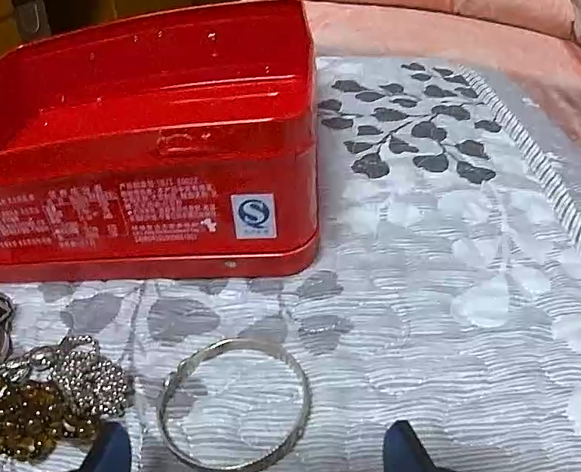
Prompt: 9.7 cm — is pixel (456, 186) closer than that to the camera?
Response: No

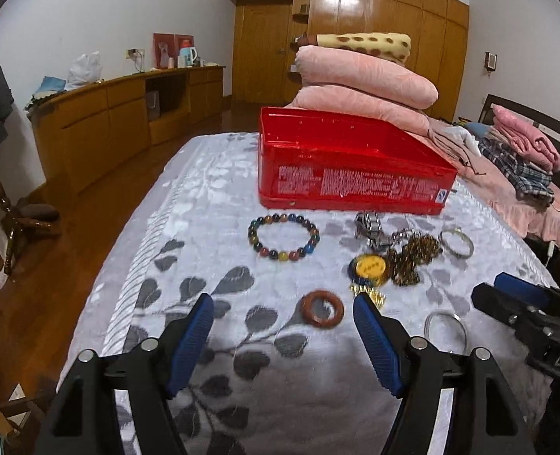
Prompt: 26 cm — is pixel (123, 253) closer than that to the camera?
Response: Yes

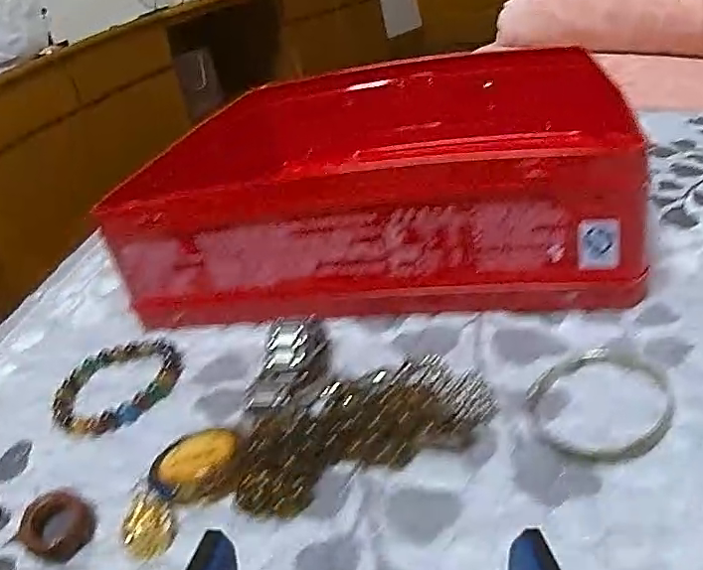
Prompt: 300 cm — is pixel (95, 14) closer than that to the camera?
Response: Yes

